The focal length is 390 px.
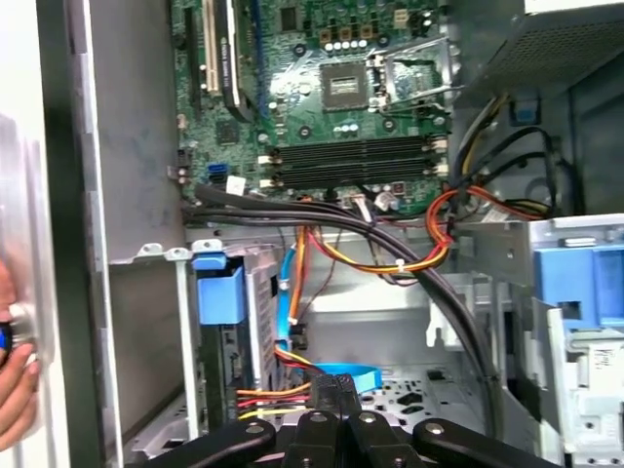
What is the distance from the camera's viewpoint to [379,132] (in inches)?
13.44

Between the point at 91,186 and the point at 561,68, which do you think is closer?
the point at 91,186

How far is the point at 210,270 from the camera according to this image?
217mm

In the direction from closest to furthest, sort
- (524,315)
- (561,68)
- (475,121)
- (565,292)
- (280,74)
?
(565,292)
(524,315)
(561,68)
(475,121)
(280,74)

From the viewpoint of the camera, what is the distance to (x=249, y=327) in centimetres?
22.8

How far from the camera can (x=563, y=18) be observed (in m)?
0.200

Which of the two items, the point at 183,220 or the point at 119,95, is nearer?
the point at 119,95

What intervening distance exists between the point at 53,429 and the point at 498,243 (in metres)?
0.464

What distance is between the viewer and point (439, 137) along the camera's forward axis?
1.062ft

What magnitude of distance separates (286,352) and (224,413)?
0.206ft

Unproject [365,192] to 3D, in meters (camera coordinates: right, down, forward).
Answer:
(0.045, -0.039, 0.329)

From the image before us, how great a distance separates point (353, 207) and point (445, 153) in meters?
0.094

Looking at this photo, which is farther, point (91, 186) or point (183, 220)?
point (183, 220)

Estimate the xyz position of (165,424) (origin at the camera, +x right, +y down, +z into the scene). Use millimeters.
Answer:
(-97, 124, 254)

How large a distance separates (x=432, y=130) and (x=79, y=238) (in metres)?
0.281

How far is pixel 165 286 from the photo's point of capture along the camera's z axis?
32.9 cm

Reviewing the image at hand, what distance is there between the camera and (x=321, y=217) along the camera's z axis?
284 millimetres

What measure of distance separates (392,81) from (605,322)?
24.1 centimetres

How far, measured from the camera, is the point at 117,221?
0.268 metres

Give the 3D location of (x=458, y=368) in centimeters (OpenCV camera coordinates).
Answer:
(13.3, 11.8, 34.7)

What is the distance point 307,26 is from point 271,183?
0.474 feet

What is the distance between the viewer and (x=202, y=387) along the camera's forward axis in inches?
8.86

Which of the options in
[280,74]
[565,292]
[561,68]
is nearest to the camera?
[565,292]
